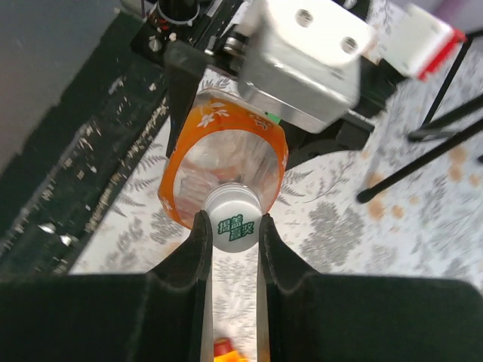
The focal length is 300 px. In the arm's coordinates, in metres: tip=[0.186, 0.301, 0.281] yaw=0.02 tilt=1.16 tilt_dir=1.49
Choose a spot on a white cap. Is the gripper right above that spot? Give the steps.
White cap: at (232, 207)
Where the gripper would land: (239, 222)
Gap right in the picture ≈ -0.005 m
Gap up in the picture ≈ 0.006 m
Picture right, in the arm's axes = (cos(yaw), sin(yaw)) = (cos(0.02), sin(0.02)) = (1.000, 0.020)
Picture up, in the arm's axes = (-sin(yaw), cos(yaw)) = (-0.020, 1.000)
Move = gap right · picture right + gap up · picture up = -0.005 · (1.000, 0.020) + 0.006 · (-0.020, 1.000) = (-0.005, 0.006) m
New position = tip + move = (0.186, 0.301) + (-0.005, 0.006) = (0.181, 0.307) m
Distance to move = √((-0.005)² + 0.006²) = 0.008 m
Lined up (within 0.02 m)? 0.008 < 0.02, so yes
